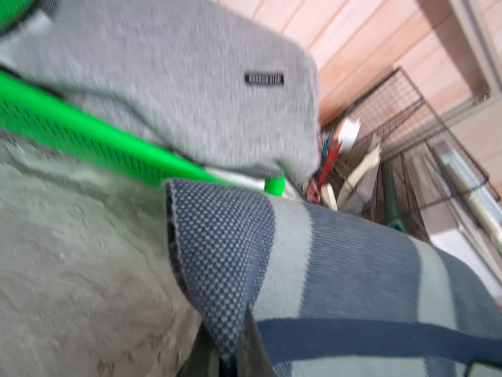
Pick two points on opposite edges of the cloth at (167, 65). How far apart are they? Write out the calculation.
Actual size: about 30.3 cm
Endpoints: (58, 11), (316, 140)
Size in the image = sqrt((316 - 58)^2 + (140 - 11)^2) = 288 px
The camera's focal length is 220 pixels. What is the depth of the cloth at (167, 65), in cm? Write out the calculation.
Depth = focal length * actual size / size in the image = 220 * 30.3 / 288 = 23.1 cm
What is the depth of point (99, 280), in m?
0.206
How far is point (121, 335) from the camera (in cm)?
19.7
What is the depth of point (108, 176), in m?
0.254
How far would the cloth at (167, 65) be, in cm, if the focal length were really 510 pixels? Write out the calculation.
Depth = focal length * actual size / size in the image = 510 * 30.3 / 288 = 53.7 cm
